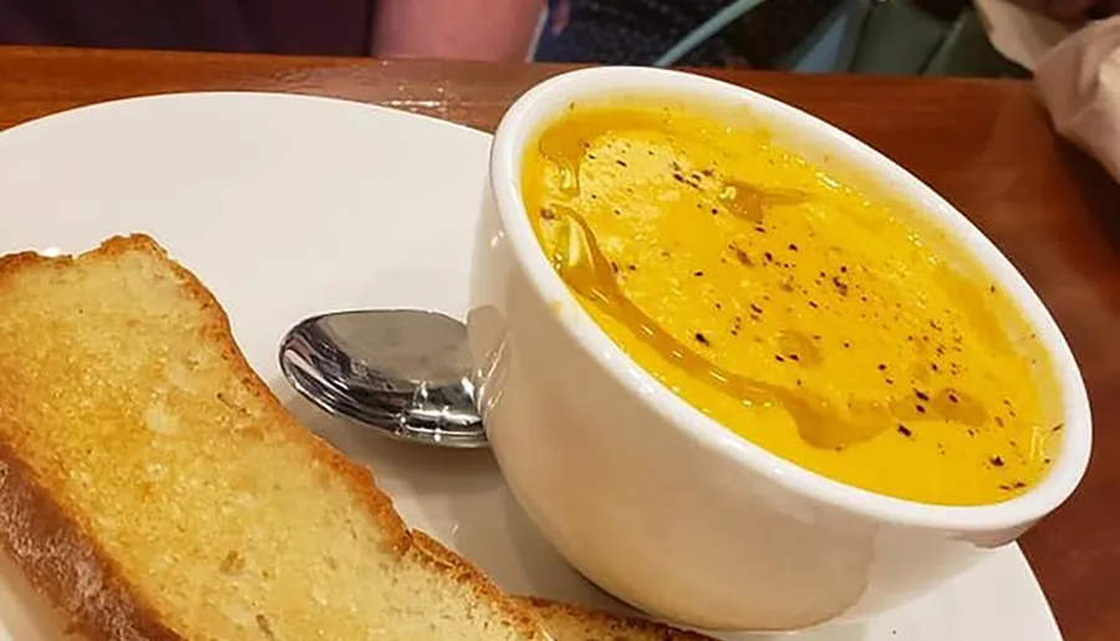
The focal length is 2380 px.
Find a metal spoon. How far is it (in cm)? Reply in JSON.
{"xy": [387, 372], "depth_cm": 48.1}
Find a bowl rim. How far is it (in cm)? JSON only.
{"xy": [704, 425], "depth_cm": 40.4}
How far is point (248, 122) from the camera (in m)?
0.525
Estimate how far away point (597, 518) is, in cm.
43.4
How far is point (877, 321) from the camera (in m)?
0.449
